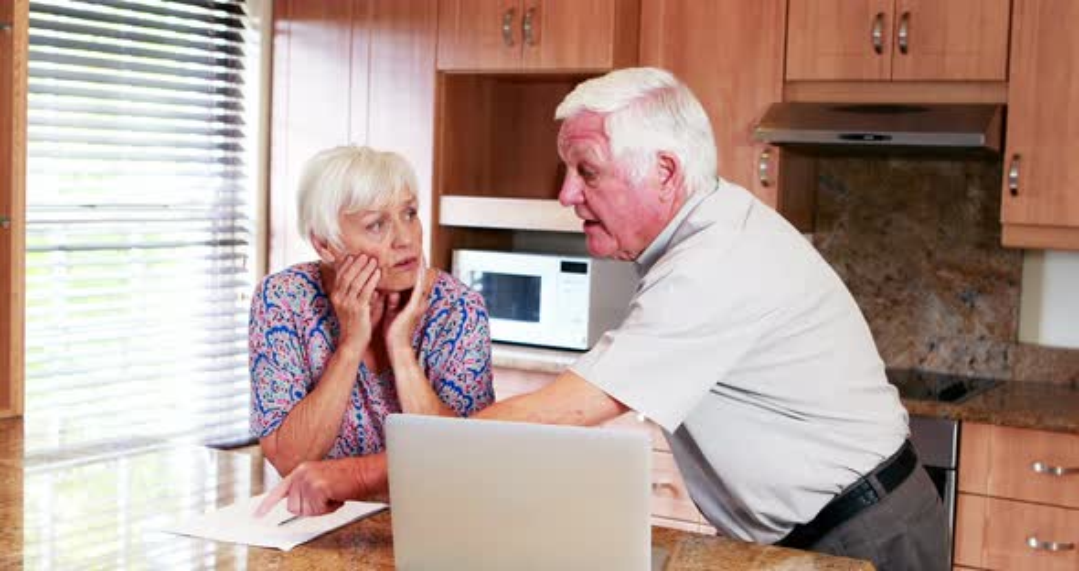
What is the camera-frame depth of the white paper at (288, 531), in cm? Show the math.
Edge pixels: (168, 531), (386, 505)
True size across the line of sight: about 29.6 cm
Apparent size = sqrt((386 - 168)^2 + (531 - 505)^2) = 220 px
Focal length: about 1330 px
Distance = focal length * true size / apparent size = 1330 * 29.6 / 220 = 178.9 cm
